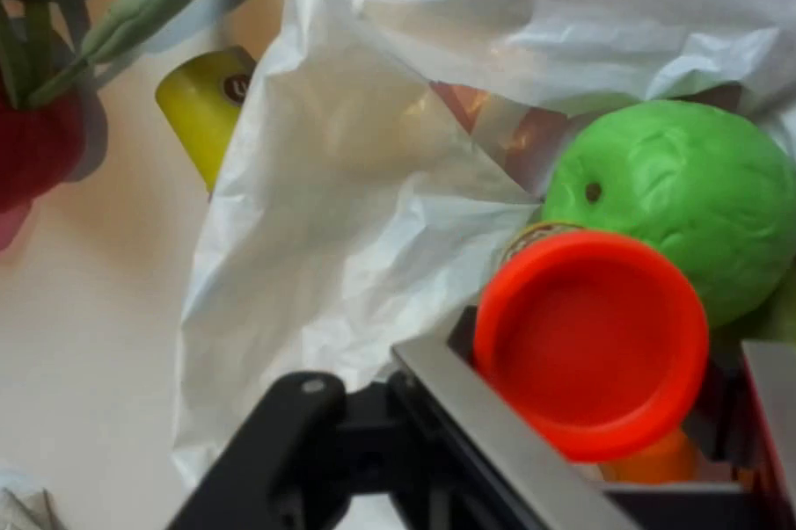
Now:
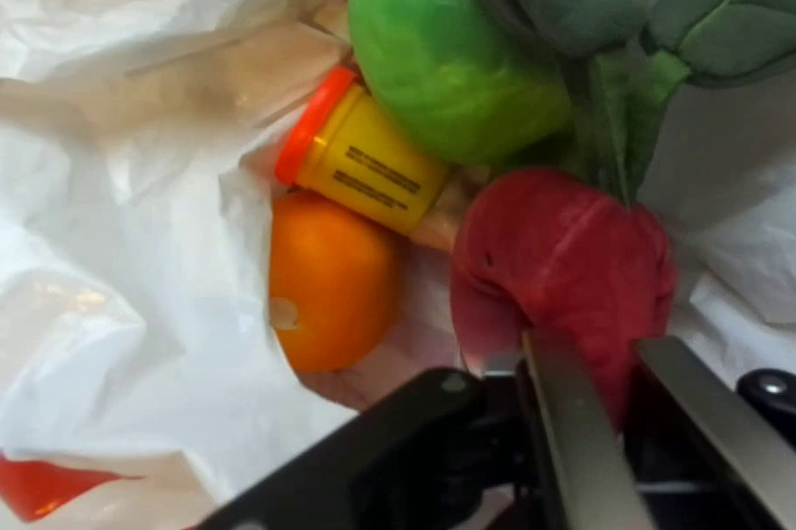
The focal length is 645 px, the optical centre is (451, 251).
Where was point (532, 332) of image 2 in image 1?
on the gripper
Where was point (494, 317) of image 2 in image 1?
moved
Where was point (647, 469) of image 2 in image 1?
on the gripper
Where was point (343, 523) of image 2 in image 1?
on the gripper
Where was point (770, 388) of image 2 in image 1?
on the gripper
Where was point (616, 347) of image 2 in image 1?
on the gripper
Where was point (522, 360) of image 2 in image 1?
on the gripper
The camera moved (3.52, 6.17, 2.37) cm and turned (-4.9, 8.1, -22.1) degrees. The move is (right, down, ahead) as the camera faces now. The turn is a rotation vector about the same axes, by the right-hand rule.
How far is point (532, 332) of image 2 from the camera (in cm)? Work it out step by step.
Same point in image 1: it moves with the camera, so can't triangulate
Estimated depth ≈ 13.3 cm
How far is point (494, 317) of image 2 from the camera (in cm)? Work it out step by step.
Same point in image 1: it moved, so can't triangulate
Estimated depth ≈ 15.5 cm
